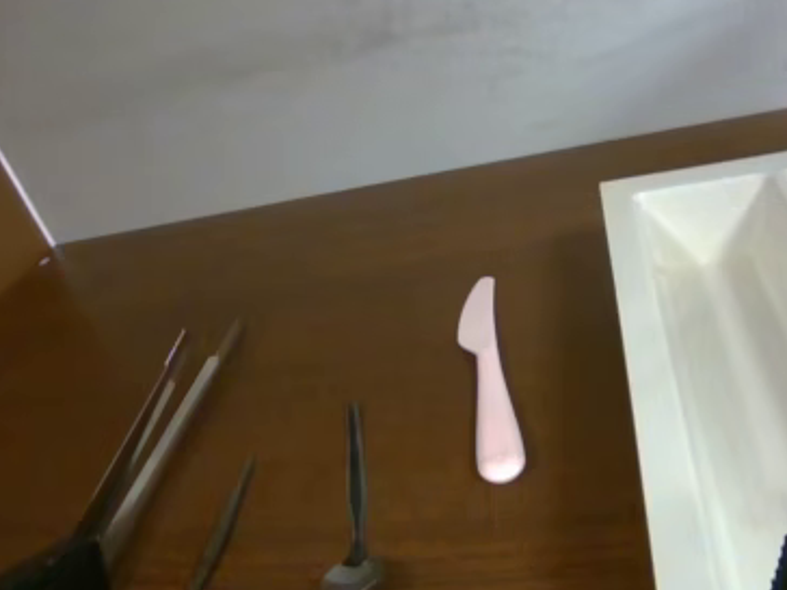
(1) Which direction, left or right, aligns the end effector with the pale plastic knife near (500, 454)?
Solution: My answer: right.
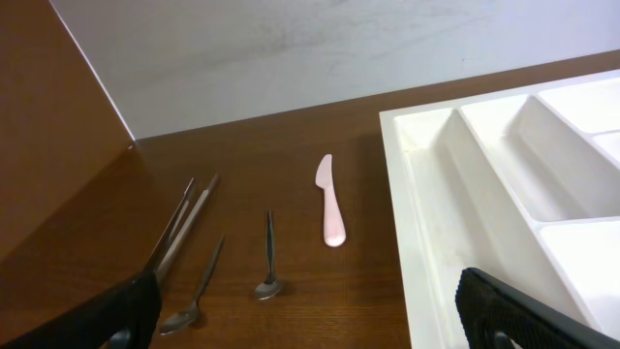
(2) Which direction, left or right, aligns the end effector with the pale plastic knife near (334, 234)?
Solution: My answer: right.
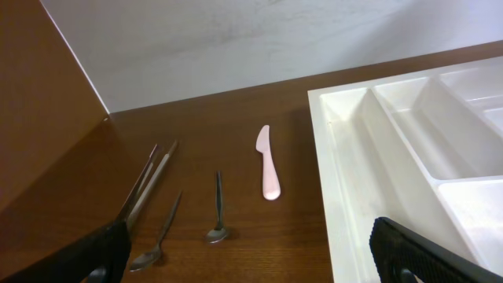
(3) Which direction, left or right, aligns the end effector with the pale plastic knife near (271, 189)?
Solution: My answer: right.
